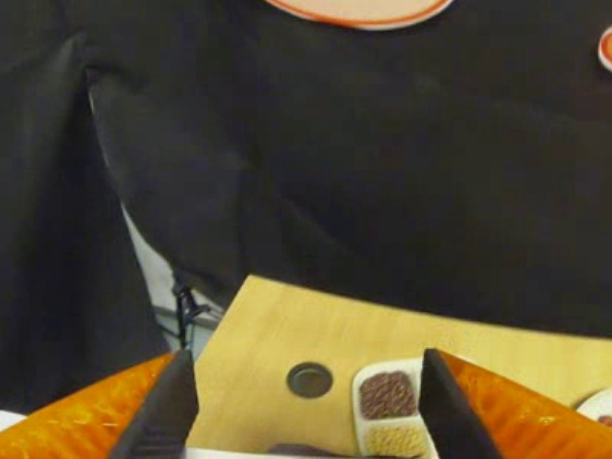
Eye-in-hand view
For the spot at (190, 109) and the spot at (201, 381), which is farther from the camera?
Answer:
the spot at (190, 109)
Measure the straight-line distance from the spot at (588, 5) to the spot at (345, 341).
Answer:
51.8 cm
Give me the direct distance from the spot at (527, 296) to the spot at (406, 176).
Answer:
26.0 cm
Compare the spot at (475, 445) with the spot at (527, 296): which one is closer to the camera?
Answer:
the spot at (475, 445)
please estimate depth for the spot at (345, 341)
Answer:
62.1 cm
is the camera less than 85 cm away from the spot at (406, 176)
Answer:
yes
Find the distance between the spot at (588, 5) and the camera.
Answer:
33.7 cm
